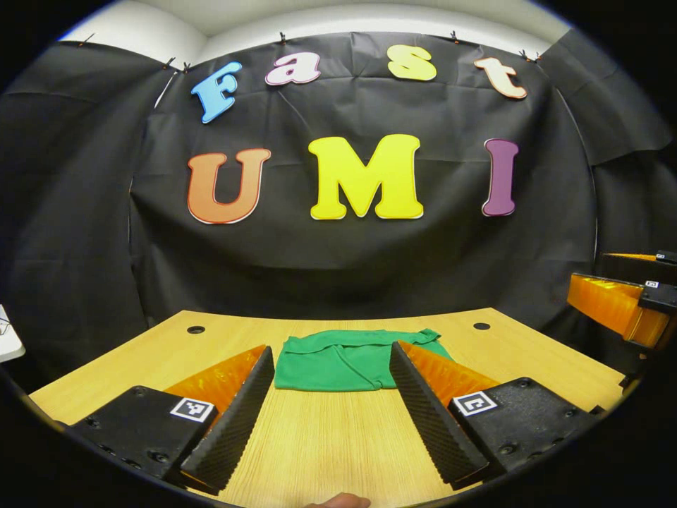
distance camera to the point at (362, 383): 14.5 inches
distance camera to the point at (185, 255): 25.4 inches
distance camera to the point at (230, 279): 25.9 inches
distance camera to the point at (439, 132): 22.7 inches
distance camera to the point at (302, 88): 23.6 inches
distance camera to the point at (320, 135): 24.0 inches
